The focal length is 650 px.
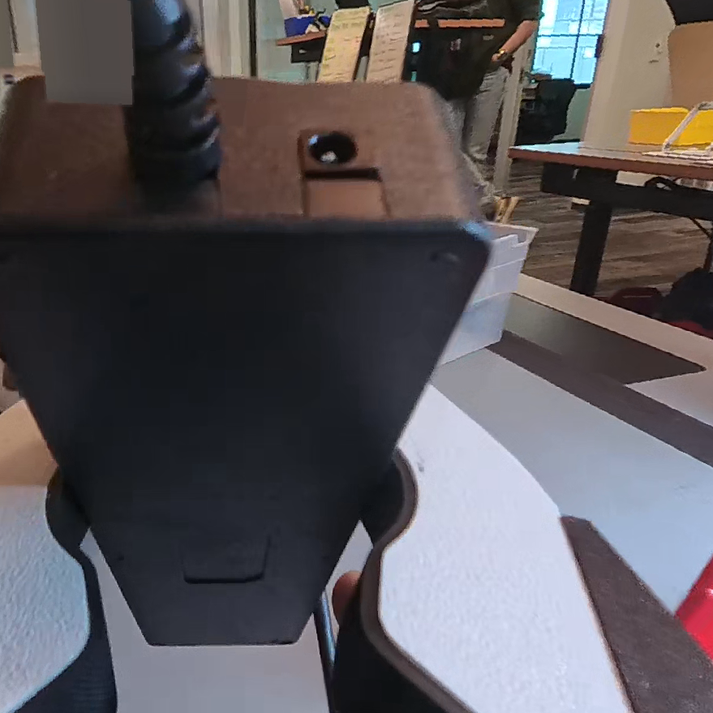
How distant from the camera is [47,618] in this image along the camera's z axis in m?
0.067

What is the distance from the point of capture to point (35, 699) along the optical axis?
5.8 centimetres

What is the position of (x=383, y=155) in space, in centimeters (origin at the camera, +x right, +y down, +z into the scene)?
(0.1, -1.7, 6.0)

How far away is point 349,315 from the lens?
0.062 metres

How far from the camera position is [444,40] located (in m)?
3.528

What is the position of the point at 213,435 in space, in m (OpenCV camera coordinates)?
(-0.017, 0.010, 0.076)

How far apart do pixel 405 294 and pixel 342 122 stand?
1.6 centimetres

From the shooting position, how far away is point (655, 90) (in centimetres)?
534.9

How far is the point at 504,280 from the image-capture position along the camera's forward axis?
23.65 inches

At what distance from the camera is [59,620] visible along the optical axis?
0.220 ft

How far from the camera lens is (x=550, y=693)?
0.227ft

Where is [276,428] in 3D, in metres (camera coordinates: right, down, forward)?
(-0.010, 0.009, 0.076)

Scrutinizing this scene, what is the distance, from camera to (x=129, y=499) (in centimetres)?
8.8

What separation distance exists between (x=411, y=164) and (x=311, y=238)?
0.012 meters
